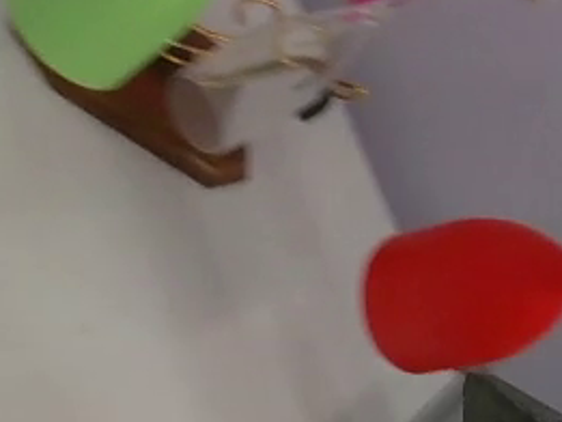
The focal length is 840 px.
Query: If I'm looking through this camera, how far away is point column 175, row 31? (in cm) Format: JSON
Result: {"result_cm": 40.5}
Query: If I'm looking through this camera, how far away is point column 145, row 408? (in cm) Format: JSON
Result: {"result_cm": 48.7}
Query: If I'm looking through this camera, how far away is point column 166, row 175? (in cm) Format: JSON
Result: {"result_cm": 59.0}
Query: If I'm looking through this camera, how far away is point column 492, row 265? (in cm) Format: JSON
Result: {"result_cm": 41.2}
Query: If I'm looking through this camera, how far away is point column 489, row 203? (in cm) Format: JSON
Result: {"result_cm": 86.5}
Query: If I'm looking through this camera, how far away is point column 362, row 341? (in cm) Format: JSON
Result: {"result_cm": 72.1}
